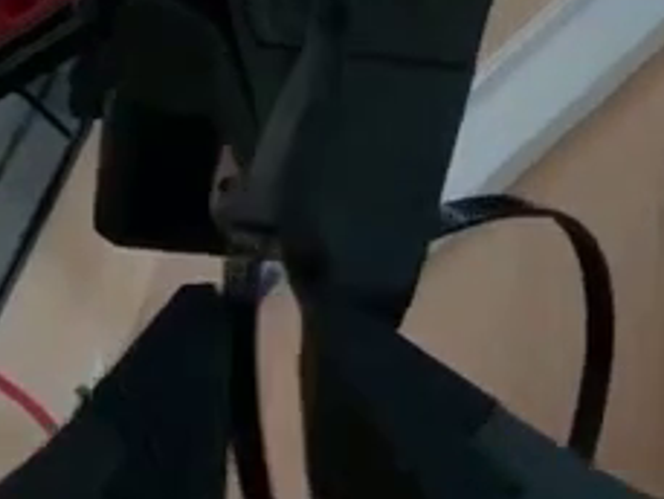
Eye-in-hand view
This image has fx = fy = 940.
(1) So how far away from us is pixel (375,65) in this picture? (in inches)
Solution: Its depth is about 5 inches.
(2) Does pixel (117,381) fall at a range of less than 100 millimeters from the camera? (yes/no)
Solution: yes
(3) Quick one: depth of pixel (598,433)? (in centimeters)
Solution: That's 26 centimeters.
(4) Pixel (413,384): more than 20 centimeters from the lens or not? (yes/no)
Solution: no
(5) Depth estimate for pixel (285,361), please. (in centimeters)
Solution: I'd say 34 centimeters.
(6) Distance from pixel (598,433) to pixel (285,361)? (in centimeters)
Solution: Somewhere around 12 centimeters.
